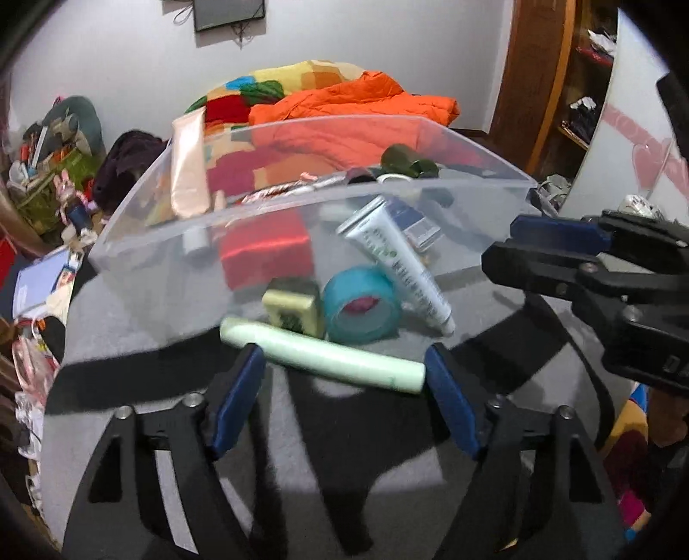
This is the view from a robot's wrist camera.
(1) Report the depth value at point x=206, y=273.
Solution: 11.3 centimetres
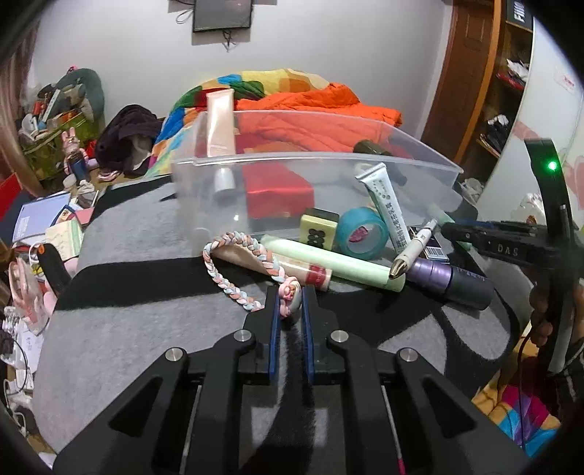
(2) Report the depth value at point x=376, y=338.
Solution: 12.0 centimetres
